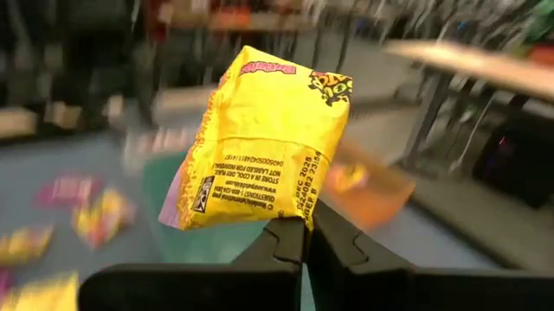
In this image, the spot at (423,72) is behind the spot at (400,123) by roughly 67 cm.
Checking the yellow packet at (260,139) against the spot at (300,46), the one with less depth is the yellow packet at (260,139).
The picture puts the spot at (31,155) at a depth of 54 cm.
Judging by eye, the spot at (525,175) is 199 cm from the camera.
The z-distance from the camera to the spot at (429,60) is 174 cm.
From where the picture was taken, the spot at (327,49) is about 411 cm away.
The spot at (300,46) lies at a distance from the yellow packet at (260,139) of about 427 cm.
